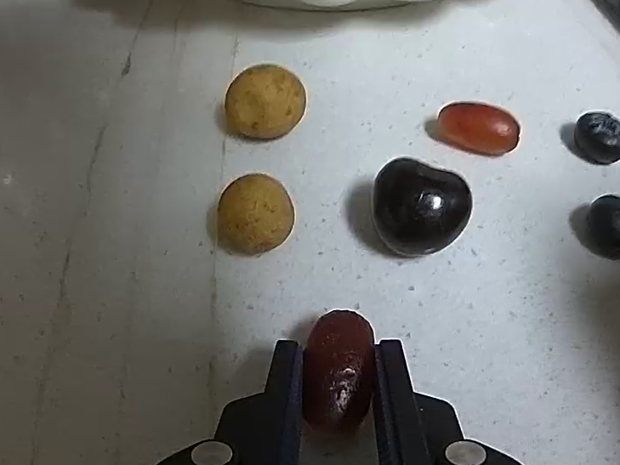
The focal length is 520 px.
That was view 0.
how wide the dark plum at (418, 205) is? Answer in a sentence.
Side to side, the width of the dark plum at (418, 205) is about 2.8 cm.
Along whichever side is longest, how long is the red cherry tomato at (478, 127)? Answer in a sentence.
The length of the red cherry tomato at (478, 127) is about 3.1 cm.
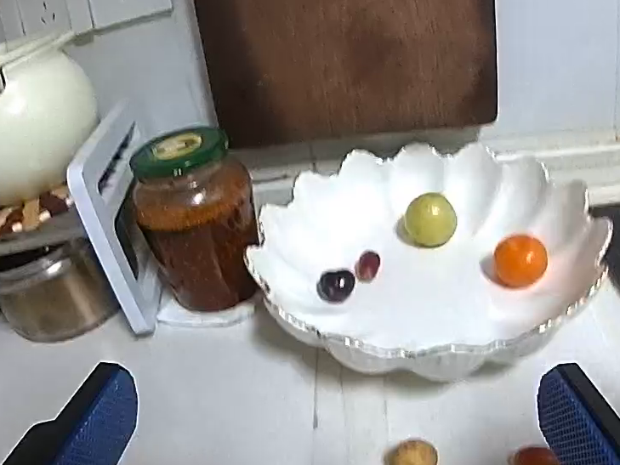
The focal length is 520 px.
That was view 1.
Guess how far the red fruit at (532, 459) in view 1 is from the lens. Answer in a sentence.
The distance between the lens and the red fruit at (532, 459) in view 1 is 27.4 cm.
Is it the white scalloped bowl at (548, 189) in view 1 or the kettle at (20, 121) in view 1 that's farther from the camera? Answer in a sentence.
Comparing the kettle at (20, 121) in view 1 and the white scalloped bowl at (548, 189) in view 1, the more distant object is the white scalloped bowl.
